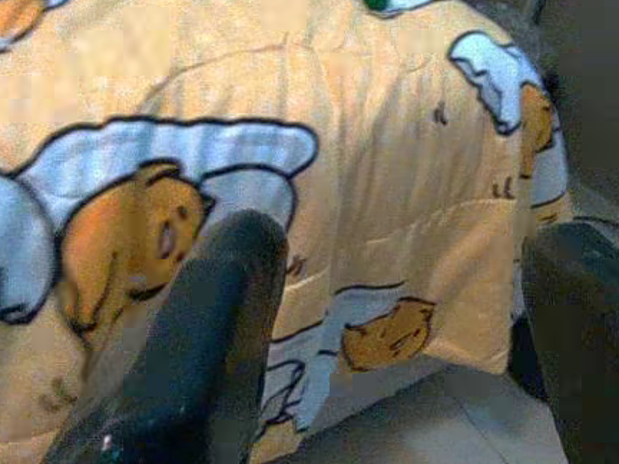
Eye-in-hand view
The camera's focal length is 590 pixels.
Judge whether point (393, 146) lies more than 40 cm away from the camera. Yes
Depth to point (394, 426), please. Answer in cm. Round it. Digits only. 89
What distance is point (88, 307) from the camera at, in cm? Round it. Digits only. 43
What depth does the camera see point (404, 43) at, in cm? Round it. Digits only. 57
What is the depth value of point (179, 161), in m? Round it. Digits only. 0.45
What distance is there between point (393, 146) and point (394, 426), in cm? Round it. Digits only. 52
